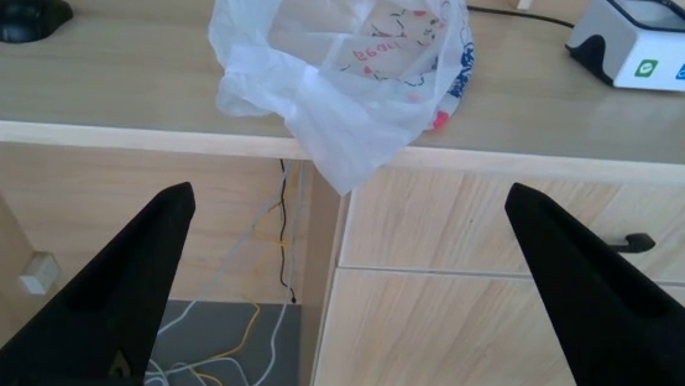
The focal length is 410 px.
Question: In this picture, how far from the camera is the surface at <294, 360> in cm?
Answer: 109.2

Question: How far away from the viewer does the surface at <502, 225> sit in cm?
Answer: 36.8

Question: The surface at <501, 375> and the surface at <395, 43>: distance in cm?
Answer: 46.7

